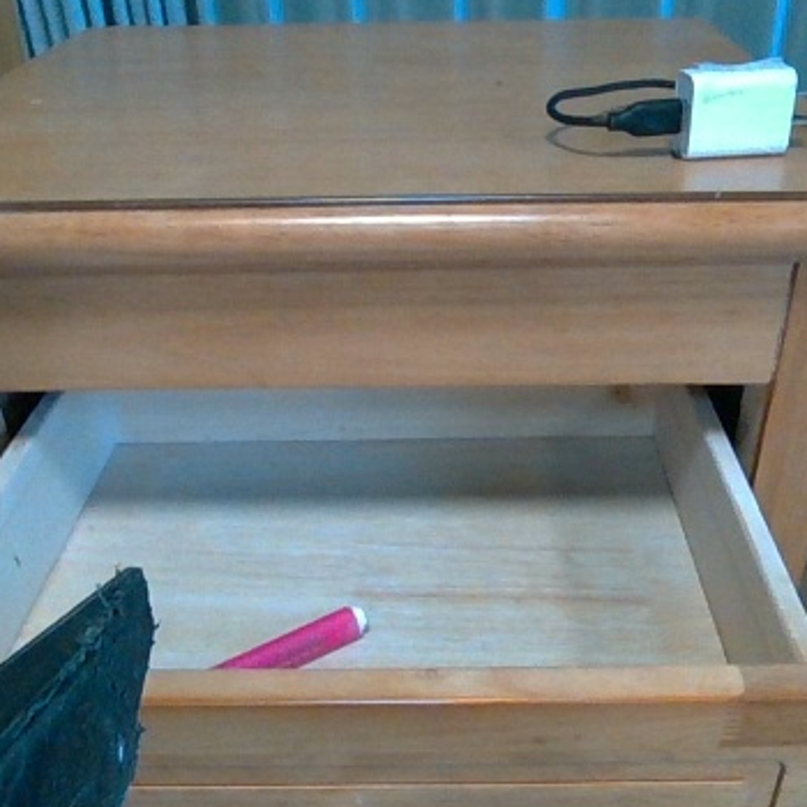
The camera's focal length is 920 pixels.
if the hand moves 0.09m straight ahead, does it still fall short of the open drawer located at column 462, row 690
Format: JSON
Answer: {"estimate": true}
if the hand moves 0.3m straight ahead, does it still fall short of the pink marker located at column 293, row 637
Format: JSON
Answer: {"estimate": false}
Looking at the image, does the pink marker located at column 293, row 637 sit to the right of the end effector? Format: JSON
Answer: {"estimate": false}
